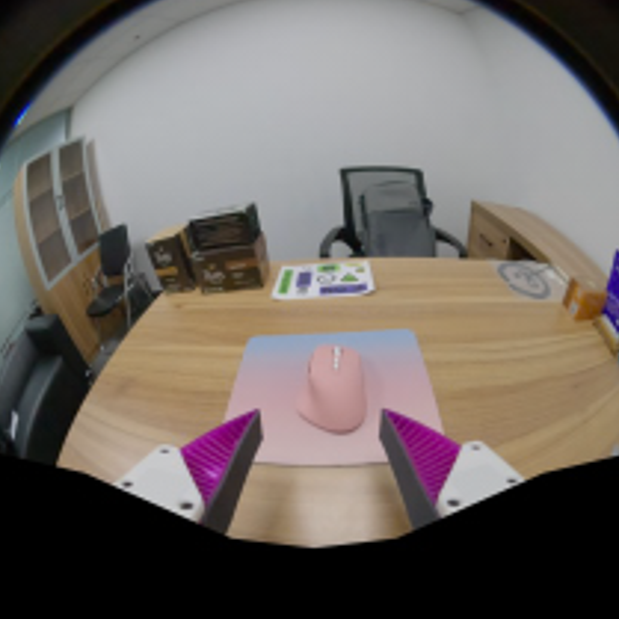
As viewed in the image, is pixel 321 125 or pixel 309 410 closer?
pixel 309 410

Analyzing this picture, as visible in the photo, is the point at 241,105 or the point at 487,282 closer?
the point at 487,282

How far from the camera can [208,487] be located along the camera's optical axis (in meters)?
0.08

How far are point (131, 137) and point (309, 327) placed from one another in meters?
2.19

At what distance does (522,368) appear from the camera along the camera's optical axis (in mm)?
281

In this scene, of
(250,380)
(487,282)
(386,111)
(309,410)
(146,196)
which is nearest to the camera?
(309,410)

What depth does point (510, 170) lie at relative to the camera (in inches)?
46.27

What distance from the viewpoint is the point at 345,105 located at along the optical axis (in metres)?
1.18

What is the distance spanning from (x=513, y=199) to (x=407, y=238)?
1.20 metres

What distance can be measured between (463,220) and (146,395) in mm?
1918

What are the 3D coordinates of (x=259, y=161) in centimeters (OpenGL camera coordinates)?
(-32.8, 95.5, -145.4)

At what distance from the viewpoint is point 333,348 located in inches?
13.31

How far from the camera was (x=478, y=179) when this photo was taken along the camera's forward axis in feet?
4.25

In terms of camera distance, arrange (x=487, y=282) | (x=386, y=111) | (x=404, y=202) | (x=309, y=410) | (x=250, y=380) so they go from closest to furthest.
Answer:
(x=309, y=410)
(x=250, y=380)
(x=487, y=282)
(x=404, y=202)
(x=386, y=111)

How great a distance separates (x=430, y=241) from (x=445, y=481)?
1.13 meters

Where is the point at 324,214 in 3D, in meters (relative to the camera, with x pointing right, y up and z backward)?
(0.096, 0.625, -1.629)

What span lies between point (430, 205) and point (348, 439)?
3.663 feet

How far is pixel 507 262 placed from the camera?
52.9 centimetres

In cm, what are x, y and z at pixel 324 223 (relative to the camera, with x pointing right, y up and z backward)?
(9.7, 57.3, -166.3)

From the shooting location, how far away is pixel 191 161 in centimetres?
145.8

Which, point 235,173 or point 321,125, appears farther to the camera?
point 235,173

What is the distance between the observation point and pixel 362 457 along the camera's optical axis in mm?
238

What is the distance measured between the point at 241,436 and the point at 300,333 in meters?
0.30
